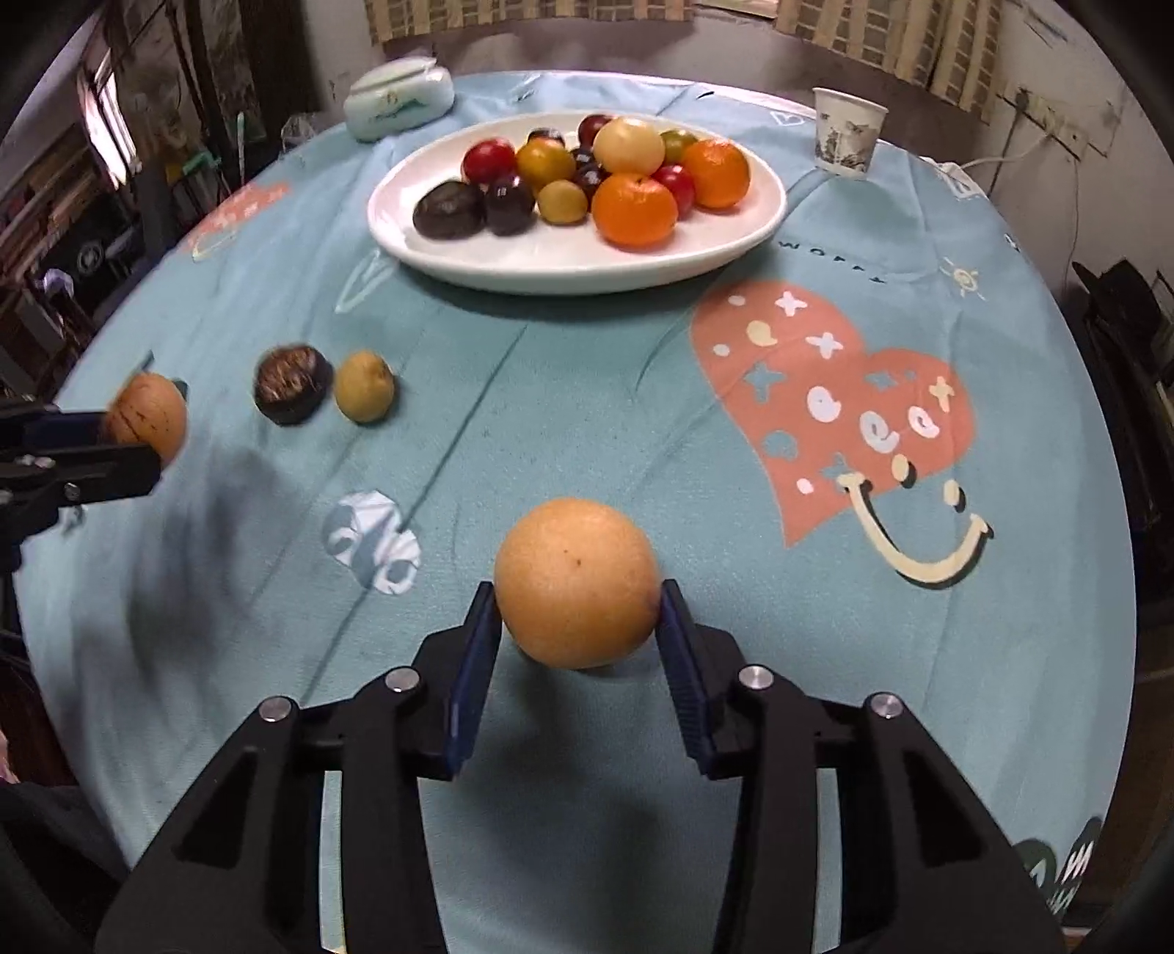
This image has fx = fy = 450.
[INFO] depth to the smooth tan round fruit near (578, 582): 100 millimeters
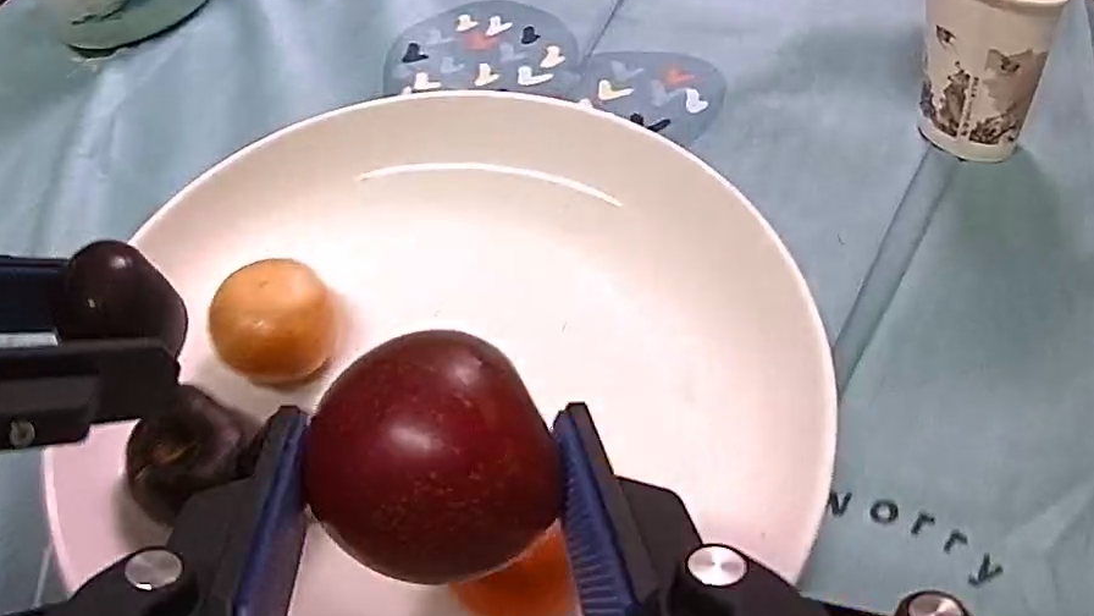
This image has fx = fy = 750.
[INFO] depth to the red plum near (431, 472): 99 millimeters
